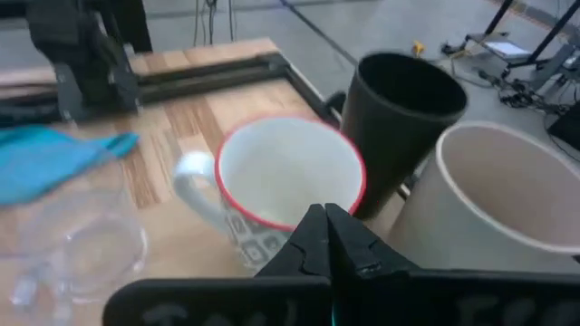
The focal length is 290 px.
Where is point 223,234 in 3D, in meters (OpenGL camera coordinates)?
(-0.057, -0.059, -0.246)

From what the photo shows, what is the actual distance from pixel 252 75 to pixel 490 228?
22.74 inches

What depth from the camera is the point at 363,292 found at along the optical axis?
63mm

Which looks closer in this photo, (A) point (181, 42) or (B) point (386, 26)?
(A) point (181, 42)

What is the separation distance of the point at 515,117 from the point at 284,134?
8.738 feet

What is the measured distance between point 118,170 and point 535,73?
10.796 feet

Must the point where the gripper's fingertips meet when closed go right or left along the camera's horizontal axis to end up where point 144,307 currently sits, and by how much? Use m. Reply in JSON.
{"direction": "left", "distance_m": 0.029}

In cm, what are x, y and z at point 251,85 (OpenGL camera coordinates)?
(-8.7, 17.1, -63.6)

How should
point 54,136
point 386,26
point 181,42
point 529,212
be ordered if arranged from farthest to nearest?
point 386,26 → point 181,42 → point 54,136 → point 529,212

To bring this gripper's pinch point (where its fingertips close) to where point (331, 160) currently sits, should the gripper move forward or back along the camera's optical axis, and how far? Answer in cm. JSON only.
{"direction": "forward", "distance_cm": 7.4}

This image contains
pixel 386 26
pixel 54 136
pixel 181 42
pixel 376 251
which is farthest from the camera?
pixel 386 26

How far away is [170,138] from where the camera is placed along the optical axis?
0.503 m

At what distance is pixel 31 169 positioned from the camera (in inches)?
16.13

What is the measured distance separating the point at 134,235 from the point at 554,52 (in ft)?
11.370

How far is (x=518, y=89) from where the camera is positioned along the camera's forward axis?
2447 millimetres

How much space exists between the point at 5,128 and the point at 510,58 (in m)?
3.272

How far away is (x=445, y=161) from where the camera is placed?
0.192 metres

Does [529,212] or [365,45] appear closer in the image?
[529,212]

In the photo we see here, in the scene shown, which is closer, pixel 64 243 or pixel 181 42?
pixel 64 243

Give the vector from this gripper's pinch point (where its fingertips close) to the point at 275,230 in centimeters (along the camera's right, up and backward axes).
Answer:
(-1.8, -1.2, -2.9)

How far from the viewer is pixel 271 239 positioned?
14.6 cm

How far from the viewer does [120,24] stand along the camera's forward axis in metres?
0.728

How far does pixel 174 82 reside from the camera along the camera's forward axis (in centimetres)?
59.1

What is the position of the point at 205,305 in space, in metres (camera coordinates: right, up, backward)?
(-0.011, -0.017, -0.036)

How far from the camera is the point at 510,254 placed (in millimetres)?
140

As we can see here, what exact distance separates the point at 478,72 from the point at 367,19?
47.52 inches

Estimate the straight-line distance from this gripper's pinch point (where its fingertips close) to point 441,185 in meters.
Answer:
0.082
